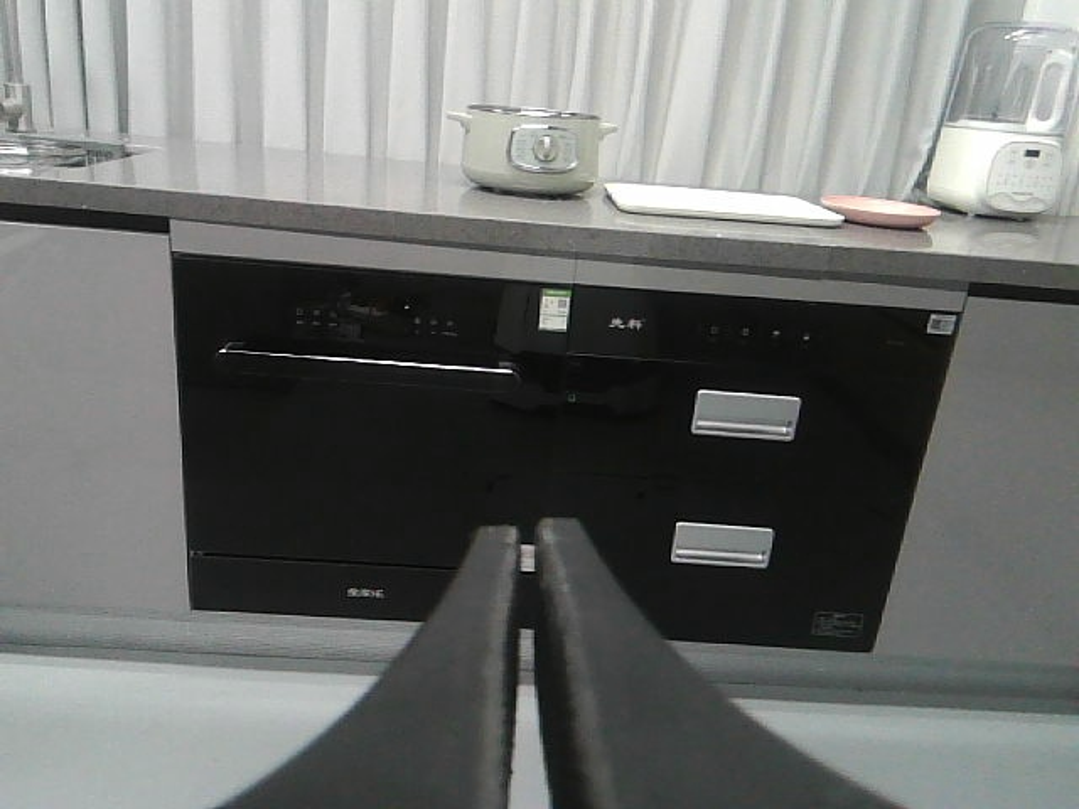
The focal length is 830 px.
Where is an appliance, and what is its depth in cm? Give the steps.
Pixel: (732, 439)
Endpoints: (182, 421), (917, 467)
Apparent size = √((917 - 182)² + (467 - 421)²) = 736 px
Physical size ≈ 118.1 cm
Distance from the camera = focal length × physical size / apparent size = 830 × 118.1 / 736 = 133.2 cm
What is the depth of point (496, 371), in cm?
127.5
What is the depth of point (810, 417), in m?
1.333
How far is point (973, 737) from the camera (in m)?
1.470
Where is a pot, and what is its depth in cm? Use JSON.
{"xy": [530, 150], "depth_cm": 138.0}
